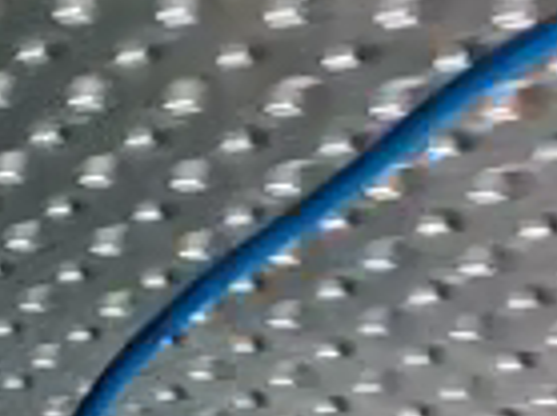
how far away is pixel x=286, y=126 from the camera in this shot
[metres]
Pixel x=286, y=126 sits about 0.251 metres away.
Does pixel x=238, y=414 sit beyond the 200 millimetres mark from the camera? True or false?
true
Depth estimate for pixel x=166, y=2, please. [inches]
Pixel x=166, y=2 sits about 9.2 inches away.
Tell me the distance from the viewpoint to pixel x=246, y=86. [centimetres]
I'd say 24.6 centimetres.
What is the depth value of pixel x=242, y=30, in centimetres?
The depth is 23.8 centimetres.
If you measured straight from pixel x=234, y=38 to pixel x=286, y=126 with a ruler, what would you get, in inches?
0.9 inches or so.
